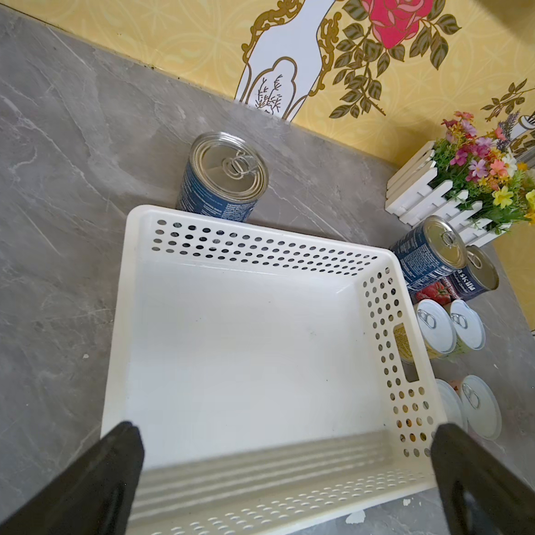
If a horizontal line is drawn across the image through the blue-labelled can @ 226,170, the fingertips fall below it.
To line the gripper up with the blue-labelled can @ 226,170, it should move 5.7 cm to the left and 2.8 cm up.
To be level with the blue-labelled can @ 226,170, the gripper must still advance 26.1 cm.
